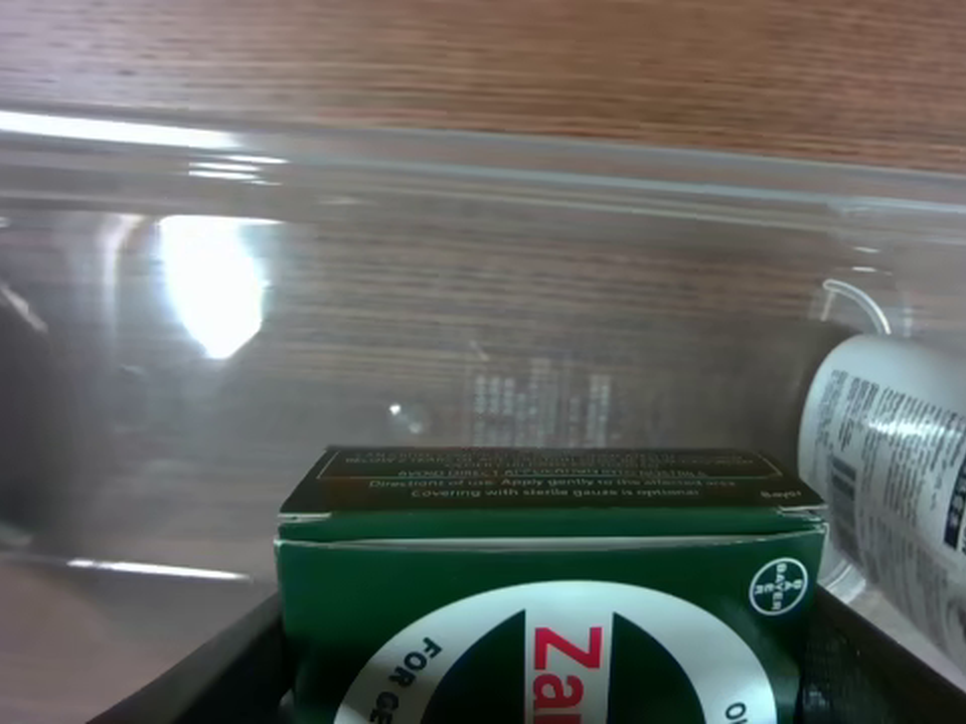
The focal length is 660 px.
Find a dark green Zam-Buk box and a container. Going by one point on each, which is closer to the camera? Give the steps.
Dark green Zam-Buk box: at (538, 586), depth ~ 7.3 cm
Container: at (238, 294), depth ~ 19.1 cm
Depths: 7.3 < 19.1
Closer to the camera: dark green Zam-Buk box
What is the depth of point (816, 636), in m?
0.08
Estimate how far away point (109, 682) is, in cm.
21.1
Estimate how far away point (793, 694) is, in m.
0.08
